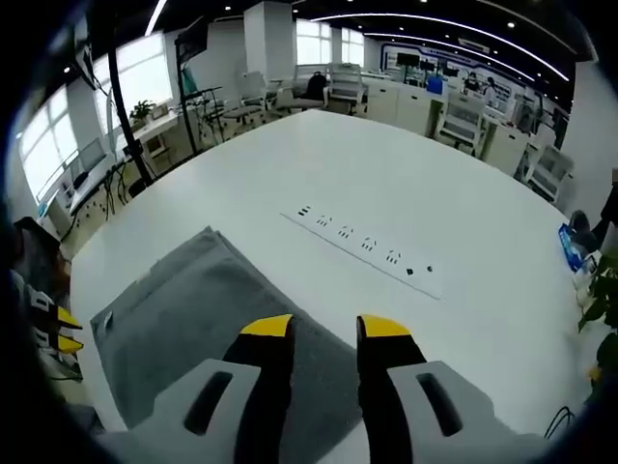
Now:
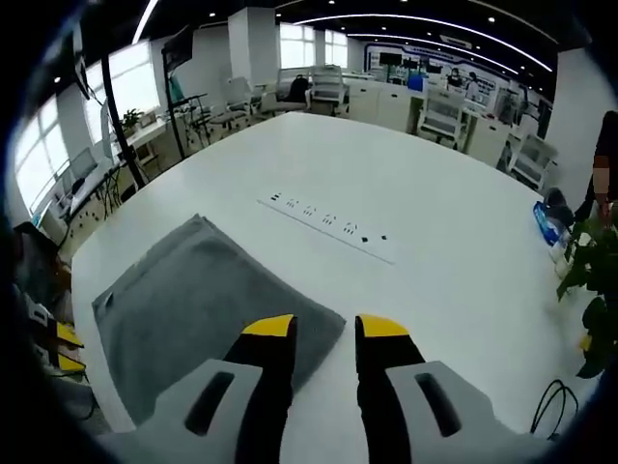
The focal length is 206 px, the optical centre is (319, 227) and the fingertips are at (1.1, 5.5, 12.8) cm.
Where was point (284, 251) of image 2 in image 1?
[314, 282]
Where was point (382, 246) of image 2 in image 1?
[426, 278]
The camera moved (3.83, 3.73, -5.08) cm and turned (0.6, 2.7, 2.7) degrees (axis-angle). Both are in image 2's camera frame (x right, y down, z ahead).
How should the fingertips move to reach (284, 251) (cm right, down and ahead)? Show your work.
In image 1: (314, 282)
Lens distortion: small
With the camera's turn undone = (314, 282) rotated by (-0.6, -2.7, -2.7) degrees = (307, 285)
Shift in y = 285 - 251 = 34 px
Pixels from centre = 285 - 227 = 58 px
Depth = (focal length * move down - pixels from centre * move ahead) / shift = (206 * 3.73 - 58 * (-5.08)) / 34 = (768.38 - (-294.64)) / 34 = 1063.02 / 34 = 31.3 cm
Right of the camera ~ -5.4 cm
Down from the camera ~ 3.8 cm
Offset = (right, down, depth) - fingertips = (-5.4, 3.8, 31.3) - (1.1, 5.5, 12.8) = (-6.5, -1.7, 18.5) cm
Is that point where the fingertips would close? no
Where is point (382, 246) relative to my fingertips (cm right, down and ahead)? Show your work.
In image 1: (426, 278)
Lens distortion: too large to triangulate
Depth ~ 31.6 cm
Right of the camera ~ 10.1 cm
Down from the camera ~ 3.0 cm
Offset = (right, down, depth) - fingertips = (10.1, 3.0, 31.6) - (1.1, 5.5, 12.8) = (9.0, -2.5, 18.8) cm
Is that point where the fingertips would close? no
